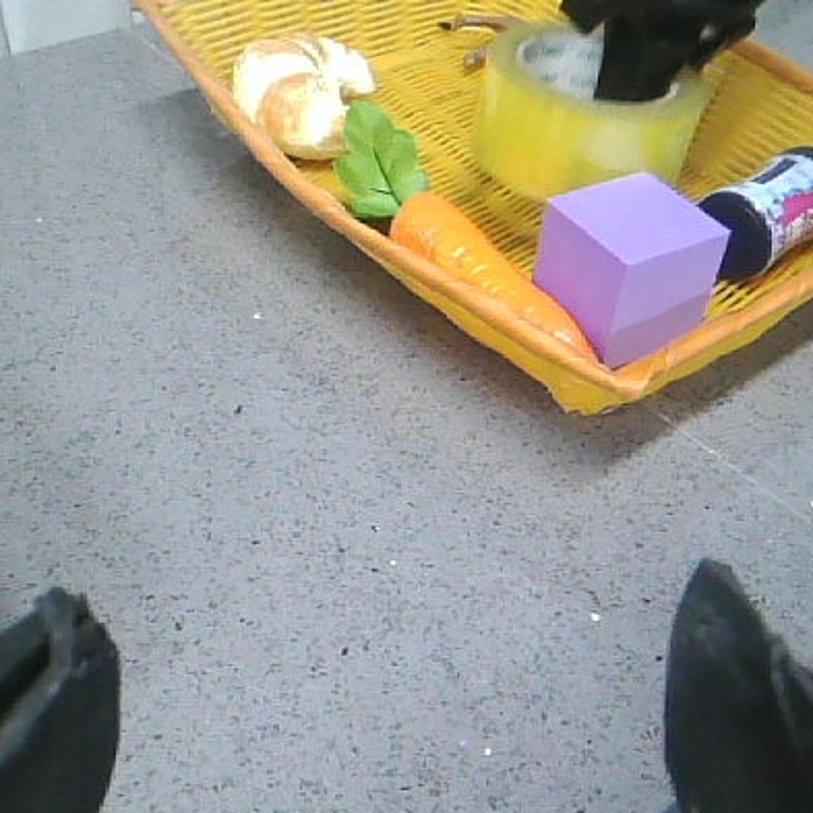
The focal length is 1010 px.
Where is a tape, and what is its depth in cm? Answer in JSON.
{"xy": [549, 139], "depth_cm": 48.2}
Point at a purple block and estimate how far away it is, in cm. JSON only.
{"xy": [627, 249], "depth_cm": 43.5}
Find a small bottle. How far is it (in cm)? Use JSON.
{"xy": [793, 201], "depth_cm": 50.9}
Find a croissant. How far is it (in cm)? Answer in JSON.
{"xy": [296, 81], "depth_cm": 55.1}
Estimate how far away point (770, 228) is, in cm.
49.8
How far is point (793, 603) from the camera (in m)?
0.40
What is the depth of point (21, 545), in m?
0.40
